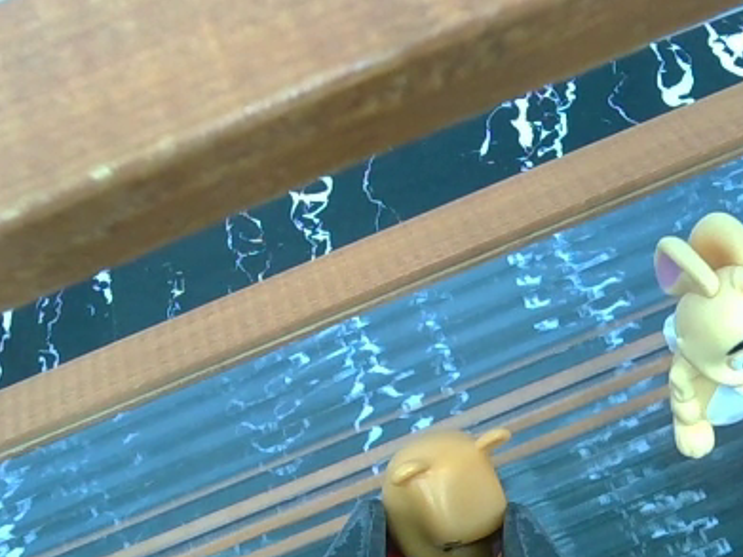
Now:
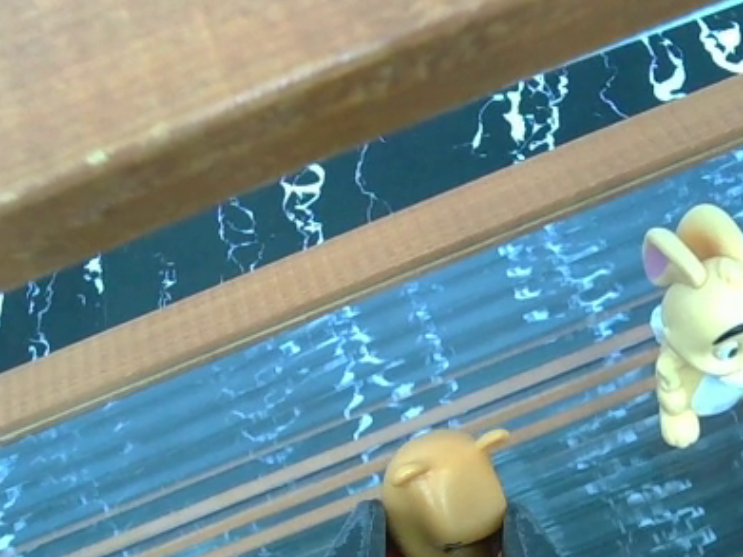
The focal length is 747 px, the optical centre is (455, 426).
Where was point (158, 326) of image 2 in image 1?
[167, 337]
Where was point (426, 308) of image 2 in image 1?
[436, 318]
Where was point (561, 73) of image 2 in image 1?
[572, 79]
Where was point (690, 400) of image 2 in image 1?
[704, 410]
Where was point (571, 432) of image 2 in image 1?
[582, 442]
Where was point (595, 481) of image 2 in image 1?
[608, 492]
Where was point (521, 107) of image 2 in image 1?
[529, 114]
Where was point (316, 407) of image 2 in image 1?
[326, 419]
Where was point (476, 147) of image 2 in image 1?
[483, 154]
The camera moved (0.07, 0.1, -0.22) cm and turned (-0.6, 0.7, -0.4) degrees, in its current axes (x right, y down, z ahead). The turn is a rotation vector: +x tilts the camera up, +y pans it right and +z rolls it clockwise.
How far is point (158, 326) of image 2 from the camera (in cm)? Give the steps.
Match in image 1: (167, 337)
Lens distortion: small
With the camera's turn undone = (167, 337) rotated by (0.6, -0.7, 0.4) degrees = (157, 327)
Disparity in x = 157 - 158 = -1 px, too small to triangulate
Estimated depth ~ 21.8 cm
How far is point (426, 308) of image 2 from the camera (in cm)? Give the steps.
Match in image 1: (436, 318)
Lens distortion: small
With the camera's turn undone = (436, 318) rotated by (0.6, -0.7, 0.4) degrees = (428, 310)
Disparity in x = 428 - 426 = 2 px, too small to triangulate
Estimated depth ~ 38.2 cm
